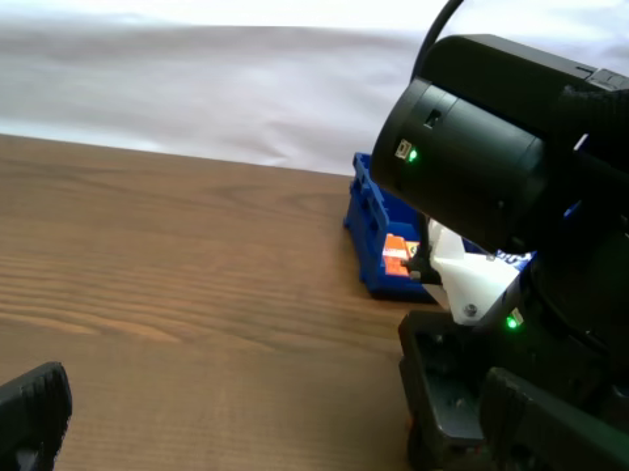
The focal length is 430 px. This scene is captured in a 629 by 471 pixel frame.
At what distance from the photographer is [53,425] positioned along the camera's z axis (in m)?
0.088

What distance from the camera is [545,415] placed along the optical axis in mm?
76

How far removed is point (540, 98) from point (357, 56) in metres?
0.428

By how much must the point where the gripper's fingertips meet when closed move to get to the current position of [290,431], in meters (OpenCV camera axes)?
(-0.005, 0.089, 0.175)

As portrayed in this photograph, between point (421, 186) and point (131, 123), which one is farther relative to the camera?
point (131, 123)

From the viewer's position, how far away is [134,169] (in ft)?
1.742

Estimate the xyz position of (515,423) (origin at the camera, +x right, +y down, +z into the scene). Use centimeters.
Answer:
(3.6, 3.4, 8.1)

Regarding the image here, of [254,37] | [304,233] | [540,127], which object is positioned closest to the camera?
[540,127]

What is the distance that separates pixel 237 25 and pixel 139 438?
1.495 ft

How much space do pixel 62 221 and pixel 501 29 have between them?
1.793 feet

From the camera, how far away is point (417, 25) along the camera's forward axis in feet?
1.702

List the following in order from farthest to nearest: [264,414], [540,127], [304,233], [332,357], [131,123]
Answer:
[131,123]
[304,233]
[332,357]
[264,414]
[540,127]

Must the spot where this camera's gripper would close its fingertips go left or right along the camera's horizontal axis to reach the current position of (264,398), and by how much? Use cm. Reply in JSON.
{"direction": "left", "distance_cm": 2.4}

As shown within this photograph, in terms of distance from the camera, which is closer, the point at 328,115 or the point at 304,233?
the point at 304,233

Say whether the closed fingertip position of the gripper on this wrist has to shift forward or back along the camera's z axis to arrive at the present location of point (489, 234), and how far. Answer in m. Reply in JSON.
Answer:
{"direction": "forward", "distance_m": 0.059}

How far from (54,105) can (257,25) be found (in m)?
0.290

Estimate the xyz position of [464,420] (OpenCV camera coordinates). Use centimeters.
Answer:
(6.1, 7.7, 18.2)

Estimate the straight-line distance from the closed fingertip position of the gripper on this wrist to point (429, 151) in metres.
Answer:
0.102

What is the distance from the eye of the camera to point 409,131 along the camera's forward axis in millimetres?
158

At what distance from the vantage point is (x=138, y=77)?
0.522 meters

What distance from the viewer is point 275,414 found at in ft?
0.913

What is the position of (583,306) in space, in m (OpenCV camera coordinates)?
(0.089, 0.024, 0.152)

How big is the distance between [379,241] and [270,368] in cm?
14.8

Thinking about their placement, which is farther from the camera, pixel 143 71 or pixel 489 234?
pixel 143 71

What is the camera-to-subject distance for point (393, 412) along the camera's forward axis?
29.9cm

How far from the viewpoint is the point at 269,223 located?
1.578 feet

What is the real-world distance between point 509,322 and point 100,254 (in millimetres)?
342
